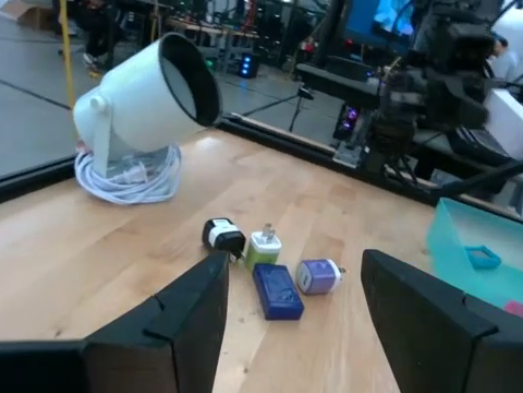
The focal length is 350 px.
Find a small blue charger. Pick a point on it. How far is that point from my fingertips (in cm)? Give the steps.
Where the fingertips would meet: at (293, 262), depth ≈ 11.0 cm
Small blue charger: at (281, 301), depth ≈ 32.0 cm
Ahead = object depth - fingertip depth = 32.0 - 11.0 = 21.0 cm
Right of the fingertips ≈ 0.8 cm
Down from the fingertips ≈ 7.3 cm
Total distance = √(ahead² + right² + down²) = √(21.0² + 0.8² + 7.3²) = 22.2 cm
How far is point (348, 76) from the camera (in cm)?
118.0
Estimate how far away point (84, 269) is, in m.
0.315
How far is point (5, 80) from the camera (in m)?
3.302
